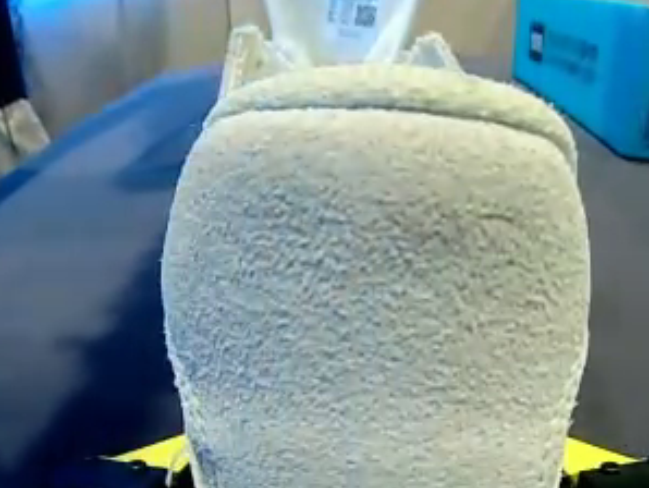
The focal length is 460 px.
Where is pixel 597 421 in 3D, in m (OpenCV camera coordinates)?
(0.096, 0.063, 0.133)

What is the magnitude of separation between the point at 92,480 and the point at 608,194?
1.100 ft

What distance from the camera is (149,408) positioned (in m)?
0.159

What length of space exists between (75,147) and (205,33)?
5.126 ft

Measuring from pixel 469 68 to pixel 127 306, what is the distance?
0.666 m

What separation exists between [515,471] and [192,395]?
4.8 centimetres

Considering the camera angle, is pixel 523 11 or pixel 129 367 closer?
pixel 129 367

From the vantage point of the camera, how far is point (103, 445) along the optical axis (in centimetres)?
14.3

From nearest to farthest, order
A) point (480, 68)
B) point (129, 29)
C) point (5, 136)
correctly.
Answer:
point (480, 68) < point (5, 136) < point (129, 29)

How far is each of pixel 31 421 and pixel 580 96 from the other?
0.524 m

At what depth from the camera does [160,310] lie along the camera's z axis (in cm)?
21.0

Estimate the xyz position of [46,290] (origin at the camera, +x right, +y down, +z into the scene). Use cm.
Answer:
(-16.4, 2.5, 23.3)

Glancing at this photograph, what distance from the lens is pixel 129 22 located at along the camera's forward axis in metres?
1.722

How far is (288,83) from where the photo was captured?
5.8cm

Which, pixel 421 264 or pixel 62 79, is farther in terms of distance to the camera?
pixel 62 79

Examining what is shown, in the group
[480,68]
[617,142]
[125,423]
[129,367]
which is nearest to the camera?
[125,423]

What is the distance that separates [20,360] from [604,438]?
0.827 ft

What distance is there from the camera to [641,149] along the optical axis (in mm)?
332

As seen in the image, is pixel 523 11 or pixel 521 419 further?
pixel 523 11

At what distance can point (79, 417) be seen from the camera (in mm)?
155

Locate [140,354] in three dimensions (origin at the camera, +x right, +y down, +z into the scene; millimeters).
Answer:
(-81, 46, 185)

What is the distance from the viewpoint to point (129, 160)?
0.409 metres

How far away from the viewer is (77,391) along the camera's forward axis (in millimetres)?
167
